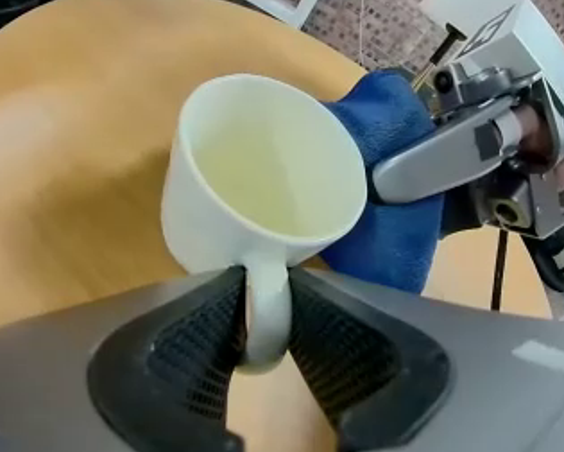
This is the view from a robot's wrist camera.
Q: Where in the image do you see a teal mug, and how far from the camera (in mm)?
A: not in this picture
